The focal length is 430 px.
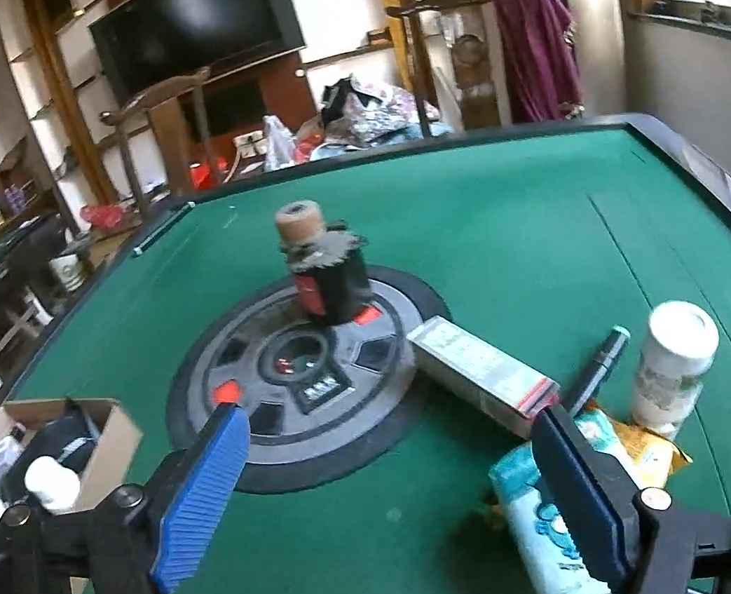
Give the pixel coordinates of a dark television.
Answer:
(197, 19)

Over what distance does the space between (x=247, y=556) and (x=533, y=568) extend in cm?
15.2

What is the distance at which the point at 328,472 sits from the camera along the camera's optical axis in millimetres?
236

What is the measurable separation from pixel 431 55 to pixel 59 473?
2130mm

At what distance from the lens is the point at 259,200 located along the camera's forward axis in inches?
25.01

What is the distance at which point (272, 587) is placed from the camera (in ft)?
0.60

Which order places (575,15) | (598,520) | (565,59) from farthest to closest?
(575,15) → (565,59) → (598,520)

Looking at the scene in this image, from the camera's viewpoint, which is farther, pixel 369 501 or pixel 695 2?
pixel 695 2

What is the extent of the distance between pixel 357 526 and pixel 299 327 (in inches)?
7.15

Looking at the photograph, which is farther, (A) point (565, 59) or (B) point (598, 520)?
(A) point (565, 59)

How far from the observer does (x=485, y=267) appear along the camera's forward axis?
0.35m

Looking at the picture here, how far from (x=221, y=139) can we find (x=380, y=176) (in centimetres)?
207.2

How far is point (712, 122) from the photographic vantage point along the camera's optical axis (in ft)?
3.38

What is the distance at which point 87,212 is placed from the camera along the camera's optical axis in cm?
238.2

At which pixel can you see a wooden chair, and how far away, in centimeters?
(467,40), 105.2 centimeters

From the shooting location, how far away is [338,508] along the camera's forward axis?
0.706ft

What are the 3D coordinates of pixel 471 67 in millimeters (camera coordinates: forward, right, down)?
(1084, 296, -657)

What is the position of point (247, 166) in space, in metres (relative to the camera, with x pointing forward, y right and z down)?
(2.199, -0.642, -0.700)

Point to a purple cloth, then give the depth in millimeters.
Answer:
[537, 54], 940 millimeters

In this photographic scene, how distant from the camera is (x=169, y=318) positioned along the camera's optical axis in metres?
0.43
